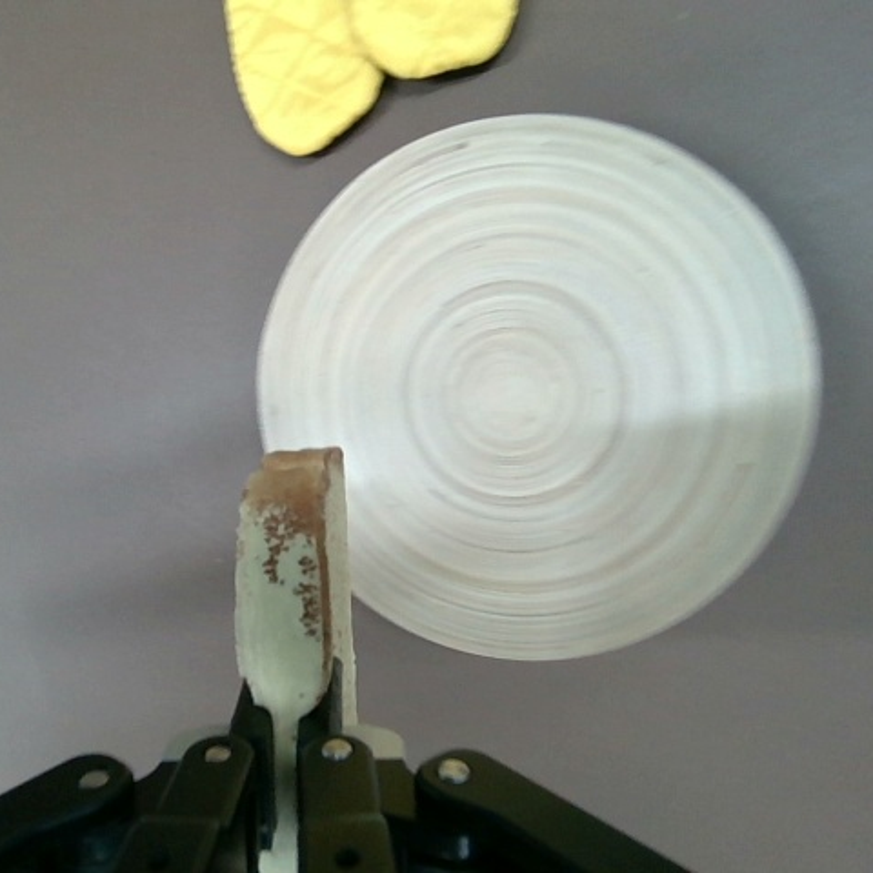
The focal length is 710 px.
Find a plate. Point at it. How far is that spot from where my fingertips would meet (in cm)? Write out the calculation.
Where the fingertips would meet: pixel (294, 695), depth ≈ 16.4 cm
Plate: pixel (544, 328), depth ≈ 40.2 cm
Ahead = object depth - fingertip depth = 40.2 - 16.4 = 23.8 cm
Right of the fingertips ≈ 12.7 cm
Down from the fingertips ≈ -12.3 cm
Distance = sqrt(ahead^2 + right^2 + down^2) = sqrt(23.8^2 + 12.7^2 + (-12.3)^2) = 29.6 cm
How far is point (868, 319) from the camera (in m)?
0.355
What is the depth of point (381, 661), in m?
0.473
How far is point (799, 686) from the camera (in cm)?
38.0
